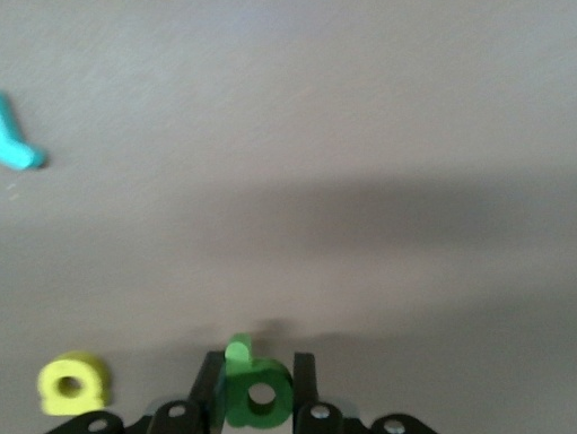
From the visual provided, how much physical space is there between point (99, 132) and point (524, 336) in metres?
0.190

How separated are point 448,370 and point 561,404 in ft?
0.170

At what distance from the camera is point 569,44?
161mm

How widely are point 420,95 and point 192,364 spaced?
14.2 cm

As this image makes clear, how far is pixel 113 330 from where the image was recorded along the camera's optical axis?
0.181 m

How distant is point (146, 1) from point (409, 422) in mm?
163

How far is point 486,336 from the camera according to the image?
180 millimetres

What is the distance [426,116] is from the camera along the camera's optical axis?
16.6 centimetres

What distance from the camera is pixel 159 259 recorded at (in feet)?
0.578

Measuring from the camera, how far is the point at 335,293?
0.178 m

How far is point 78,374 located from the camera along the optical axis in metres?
0.176

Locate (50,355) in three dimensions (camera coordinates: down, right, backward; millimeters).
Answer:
(59, -101, -184)

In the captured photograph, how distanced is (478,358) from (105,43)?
0.194 meters

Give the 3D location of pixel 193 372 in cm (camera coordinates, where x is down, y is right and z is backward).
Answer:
(6.6, -4.0, -18.4)

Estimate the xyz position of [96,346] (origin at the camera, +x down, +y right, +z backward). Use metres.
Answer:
(0.054, -0.081, -0.183)

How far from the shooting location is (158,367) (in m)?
0.184

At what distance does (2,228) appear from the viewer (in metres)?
0.175

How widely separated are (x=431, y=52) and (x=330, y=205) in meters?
0.068
